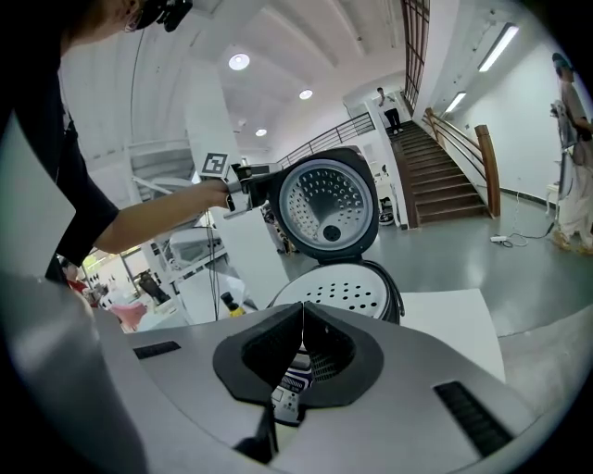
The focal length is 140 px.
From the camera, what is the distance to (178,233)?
741 millimetres

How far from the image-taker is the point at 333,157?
0.274 metres

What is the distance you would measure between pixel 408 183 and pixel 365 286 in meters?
2.083

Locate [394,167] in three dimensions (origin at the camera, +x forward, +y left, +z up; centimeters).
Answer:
(167.6, -128.0, 97.2)

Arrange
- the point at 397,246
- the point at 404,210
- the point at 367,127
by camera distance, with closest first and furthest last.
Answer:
the point at 397,246
the point at 404,210
the point at 367,127

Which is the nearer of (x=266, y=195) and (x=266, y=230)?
(x=266, y=195)

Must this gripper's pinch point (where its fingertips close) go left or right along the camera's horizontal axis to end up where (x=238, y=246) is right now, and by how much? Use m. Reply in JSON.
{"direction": "left", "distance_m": 0.393}

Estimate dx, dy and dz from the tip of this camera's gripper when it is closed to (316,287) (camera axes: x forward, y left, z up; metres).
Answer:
(0.255, -0.040, -0.088)

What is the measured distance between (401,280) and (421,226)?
126.6 cm

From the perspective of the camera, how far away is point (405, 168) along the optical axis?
1.592 m

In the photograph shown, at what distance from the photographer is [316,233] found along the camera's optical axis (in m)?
0.387

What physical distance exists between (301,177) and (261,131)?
24.403 feet

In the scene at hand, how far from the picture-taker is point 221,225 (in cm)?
79.0

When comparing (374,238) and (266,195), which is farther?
(266,195)

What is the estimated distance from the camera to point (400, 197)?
1.804 meters

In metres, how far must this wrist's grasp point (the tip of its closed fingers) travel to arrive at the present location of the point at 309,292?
0.267

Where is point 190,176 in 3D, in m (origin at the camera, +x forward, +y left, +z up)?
(1.175, 1.206, 0.625)

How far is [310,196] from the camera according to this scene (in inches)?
13.73

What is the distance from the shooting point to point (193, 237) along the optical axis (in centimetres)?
79.7

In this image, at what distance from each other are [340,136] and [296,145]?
87.36 inches

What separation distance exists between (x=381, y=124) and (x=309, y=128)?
5.453 meters

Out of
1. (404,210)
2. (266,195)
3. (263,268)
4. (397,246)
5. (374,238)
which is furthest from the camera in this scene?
(404,210)

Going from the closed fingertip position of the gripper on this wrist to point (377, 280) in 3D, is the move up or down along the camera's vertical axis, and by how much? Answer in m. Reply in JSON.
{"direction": "down", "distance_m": 0.036}

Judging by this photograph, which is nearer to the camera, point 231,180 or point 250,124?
point 231,180

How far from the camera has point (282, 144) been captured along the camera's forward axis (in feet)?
21.666

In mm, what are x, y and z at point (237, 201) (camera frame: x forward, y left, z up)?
(292, 150, 76)

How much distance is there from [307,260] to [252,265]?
1457 millimetres
